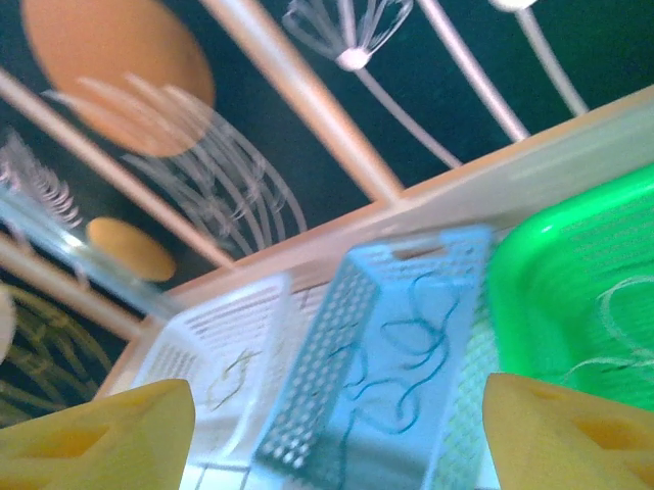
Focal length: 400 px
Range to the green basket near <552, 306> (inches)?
13.8in

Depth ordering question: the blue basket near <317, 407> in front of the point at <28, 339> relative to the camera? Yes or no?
yes

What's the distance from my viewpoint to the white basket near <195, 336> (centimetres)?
75.7cm

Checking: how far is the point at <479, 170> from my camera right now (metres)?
0.452m

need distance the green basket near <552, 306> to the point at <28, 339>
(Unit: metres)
0.814m

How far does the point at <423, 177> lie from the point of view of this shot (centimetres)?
47.9cm

